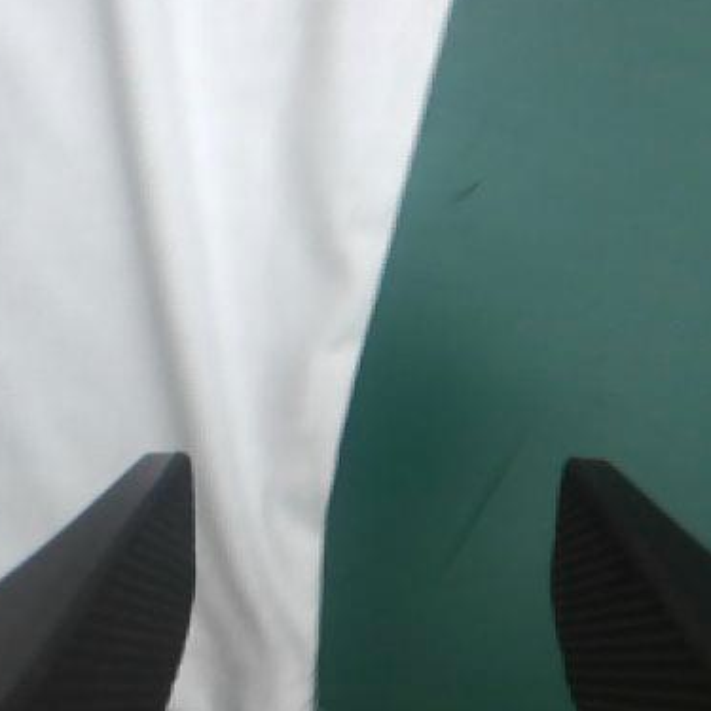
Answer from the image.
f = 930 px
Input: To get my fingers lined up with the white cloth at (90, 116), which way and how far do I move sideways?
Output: left: 0.073m
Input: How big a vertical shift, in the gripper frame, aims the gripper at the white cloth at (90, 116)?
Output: up: 0.026m
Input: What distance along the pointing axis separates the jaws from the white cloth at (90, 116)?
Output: roughly 0.141m
